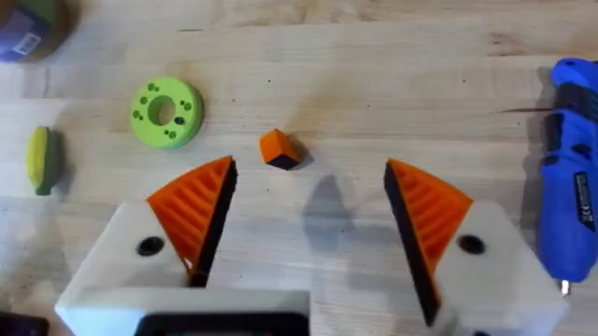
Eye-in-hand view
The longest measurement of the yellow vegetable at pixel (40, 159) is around 88 millimetres.
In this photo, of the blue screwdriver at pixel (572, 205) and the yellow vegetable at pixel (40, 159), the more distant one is the yellow vegetable.
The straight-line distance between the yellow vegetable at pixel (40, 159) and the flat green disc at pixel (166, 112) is 168 millimetres.
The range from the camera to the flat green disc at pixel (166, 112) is 429 millimetres.
